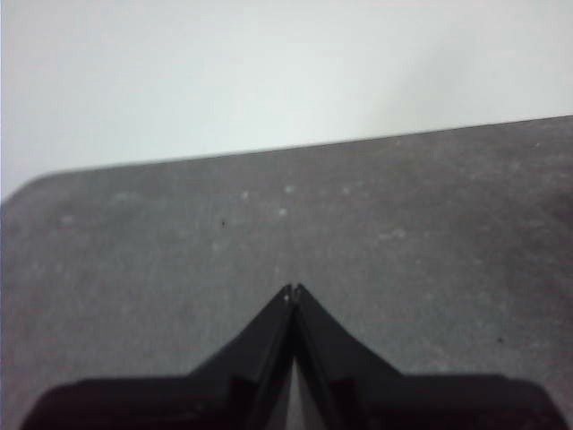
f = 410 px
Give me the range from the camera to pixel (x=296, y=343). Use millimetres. 111
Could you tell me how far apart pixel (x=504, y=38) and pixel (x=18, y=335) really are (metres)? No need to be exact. 0.82
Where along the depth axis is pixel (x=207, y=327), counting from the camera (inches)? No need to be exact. 14
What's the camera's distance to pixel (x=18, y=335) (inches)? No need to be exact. 14
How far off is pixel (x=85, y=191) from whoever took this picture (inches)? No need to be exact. 25
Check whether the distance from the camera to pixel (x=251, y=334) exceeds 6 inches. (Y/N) N
